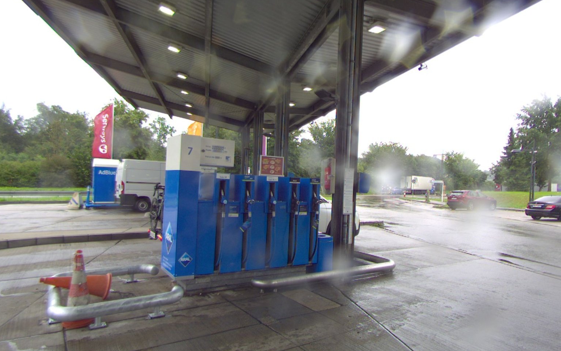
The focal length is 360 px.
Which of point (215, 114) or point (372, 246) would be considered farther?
point (215, 114)

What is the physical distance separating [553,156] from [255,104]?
4829cm

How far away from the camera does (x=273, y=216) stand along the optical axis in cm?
536

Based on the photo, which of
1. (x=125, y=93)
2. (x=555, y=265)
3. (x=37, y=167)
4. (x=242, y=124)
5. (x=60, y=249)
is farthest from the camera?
(x=37, y=167)

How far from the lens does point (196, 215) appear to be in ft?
15.6

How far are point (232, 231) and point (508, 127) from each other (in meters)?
51.7

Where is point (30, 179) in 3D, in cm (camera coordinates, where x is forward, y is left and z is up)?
(3773, 2612, -41)

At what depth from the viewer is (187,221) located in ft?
15.2

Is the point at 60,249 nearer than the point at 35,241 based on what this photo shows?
Yes

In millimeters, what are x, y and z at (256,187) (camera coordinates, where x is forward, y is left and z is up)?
(5436, 365, -183)

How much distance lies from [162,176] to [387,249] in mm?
5290

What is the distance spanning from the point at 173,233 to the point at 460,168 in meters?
84.0

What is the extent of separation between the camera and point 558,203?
63.6 ft

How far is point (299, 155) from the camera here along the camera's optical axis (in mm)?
63949

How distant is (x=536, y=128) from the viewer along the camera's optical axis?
47406mm

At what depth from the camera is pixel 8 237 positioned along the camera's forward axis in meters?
7.70

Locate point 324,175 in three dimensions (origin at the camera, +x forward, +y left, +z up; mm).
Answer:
(6327, -772, -6)

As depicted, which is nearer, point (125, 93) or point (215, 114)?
point (125, 93)

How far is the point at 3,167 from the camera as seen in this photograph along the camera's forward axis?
1445 inches

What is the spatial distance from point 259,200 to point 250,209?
8.5 inches

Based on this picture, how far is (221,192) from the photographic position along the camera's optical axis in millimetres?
4812

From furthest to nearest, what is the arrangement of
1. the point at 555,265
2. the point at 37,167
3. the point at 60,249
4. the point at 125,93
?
the point at 37,167 → the point at 125,93 → the point at 60,249 → the point at 555,265

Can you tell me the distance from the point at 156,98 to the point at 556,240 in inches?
759
